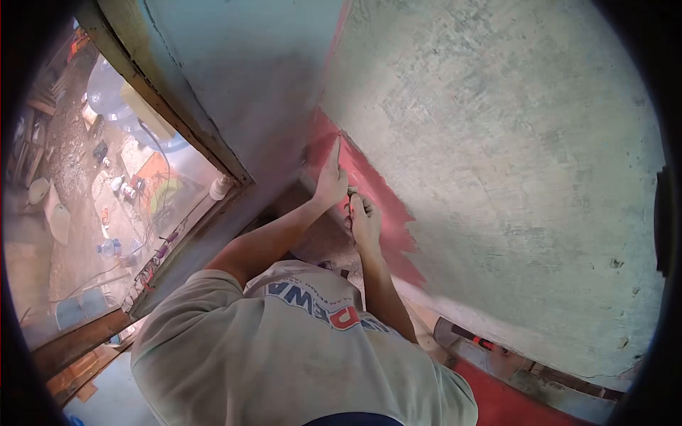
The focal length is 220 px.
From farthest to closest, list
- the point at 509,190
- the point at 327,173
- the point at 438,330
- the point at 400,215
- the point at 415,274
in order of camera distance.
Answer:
the point at 438,330
the point at 415,274
the point at 400,215
the point at 327,173
the point at 509,190

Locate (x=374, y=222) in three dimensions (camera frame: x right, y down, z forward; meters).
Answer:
(0.077, 0.003, 0.469)

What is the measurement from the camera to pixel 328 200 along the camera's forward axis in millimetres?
469

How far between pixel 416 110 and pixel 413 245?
47.9 cm

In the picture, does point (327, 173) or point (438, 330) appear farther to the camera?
point (438, 330)

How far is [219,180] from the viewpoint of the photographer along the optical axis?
1.948 ft

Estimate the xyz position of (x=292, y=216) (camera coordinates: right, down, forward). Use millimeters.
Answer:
(-94, -10, 432)

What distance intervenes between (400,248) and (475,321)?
1.429ft

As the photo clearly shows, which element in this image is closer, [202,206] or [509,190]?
[509,190]

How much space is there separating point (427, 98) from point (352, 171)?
0.40 m

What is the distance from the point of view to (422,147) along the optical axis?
1.149 ft

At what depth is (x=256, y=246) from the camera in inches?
14.82

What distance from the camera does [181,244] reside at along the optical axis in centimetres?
63.6

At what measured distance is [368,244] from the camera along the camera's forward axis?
1.502ft

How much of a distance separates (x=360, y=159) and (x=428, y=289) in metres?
0.66

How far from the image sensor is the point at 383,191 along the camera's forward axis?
23.43 inches

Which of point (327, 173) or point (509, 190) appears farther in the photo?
point (327, 173)

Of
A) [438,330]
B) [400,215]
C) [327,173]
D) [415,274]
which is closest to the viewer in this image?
[327,173]

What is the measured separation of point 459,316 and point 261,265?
83.5 centimetres

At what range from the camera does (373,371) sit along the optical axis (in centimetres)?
19.2

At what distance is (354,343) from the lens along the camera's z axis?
0.23m

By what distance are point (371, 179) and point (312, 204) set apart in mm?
213

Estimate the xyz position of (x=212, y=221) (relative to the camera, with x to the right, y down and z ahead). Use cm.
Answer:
(-45.6, -0.2, 69.5)
